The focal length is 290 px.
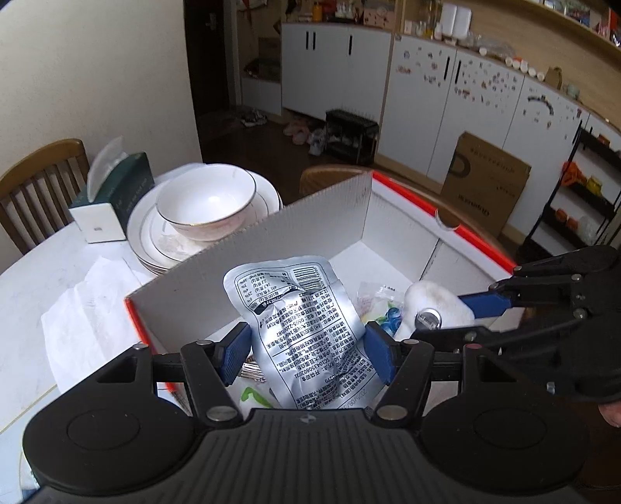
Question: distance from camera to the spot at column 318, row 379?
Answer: 14.0 centimeters

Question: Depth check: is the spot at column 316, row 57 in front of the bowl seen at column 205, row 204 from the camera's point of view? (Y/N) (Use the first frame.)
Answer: N

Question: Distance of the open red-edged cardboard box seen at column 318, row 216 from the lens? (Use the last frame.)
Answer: 29.6 centimeters

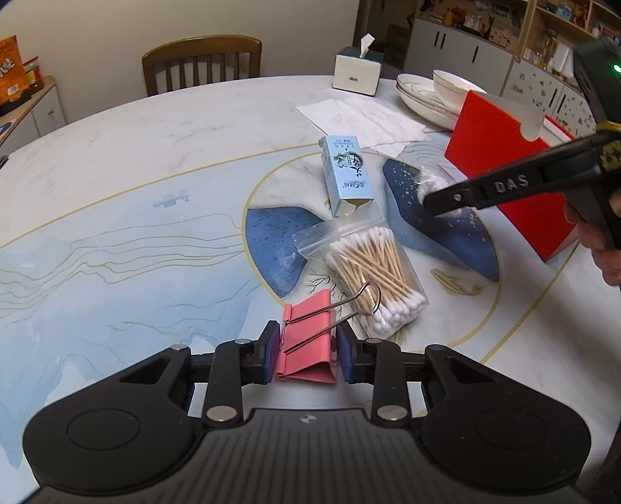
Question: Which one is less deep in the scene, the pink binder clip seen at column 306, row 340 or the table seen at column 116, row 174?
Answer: the pink binder clip

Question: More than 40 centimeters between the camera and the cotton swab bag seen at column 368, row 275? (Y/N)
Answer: N

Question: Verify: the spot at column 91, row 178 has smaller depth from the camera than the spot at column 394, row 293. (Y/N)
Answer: N

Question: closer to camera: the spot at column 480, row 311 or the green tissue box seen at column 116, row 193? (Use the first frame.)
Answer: the spot at column 480, row 311

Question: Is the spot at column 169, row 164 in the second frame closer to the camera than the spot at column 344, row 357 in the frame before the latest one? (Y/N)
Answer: N

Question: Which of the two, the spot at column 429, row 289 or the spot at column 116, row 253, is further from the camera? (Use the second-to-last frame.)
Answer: the spot at column 116, row 253

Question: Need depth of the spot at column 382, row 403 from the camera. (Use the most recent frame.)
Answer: 6.5 centimeters

